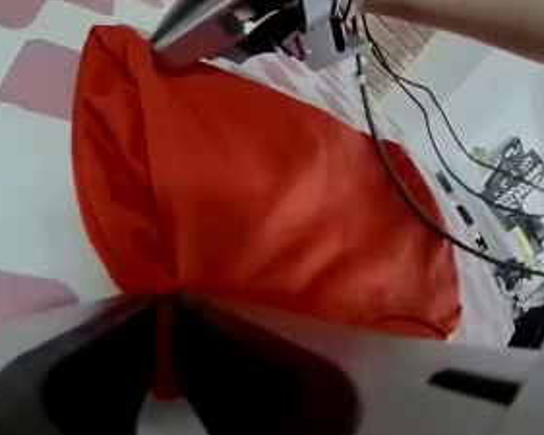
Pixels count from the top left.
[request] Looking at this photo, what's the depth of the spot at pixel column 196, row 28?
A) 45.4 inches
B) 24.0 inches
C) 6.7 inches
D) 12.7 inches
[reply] C
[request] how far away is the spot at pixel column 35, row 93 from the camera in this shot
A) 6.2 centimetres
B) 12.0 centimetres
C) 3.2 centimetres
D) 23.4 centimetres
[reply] B
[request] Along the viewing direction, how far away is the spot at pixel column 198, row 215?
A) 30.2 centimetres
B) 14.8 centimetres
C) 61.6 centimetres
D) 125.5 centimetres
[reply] B
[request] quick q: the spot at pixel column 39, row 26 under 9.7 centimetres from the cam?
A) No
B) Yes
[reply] A
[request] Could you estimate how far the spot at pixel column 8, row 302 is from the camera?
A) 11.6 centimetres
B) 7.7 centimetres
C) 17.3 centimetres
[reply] B
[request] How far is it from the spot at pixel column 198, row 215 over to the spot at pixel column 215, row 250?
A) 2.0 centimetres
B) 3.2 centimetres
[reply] A
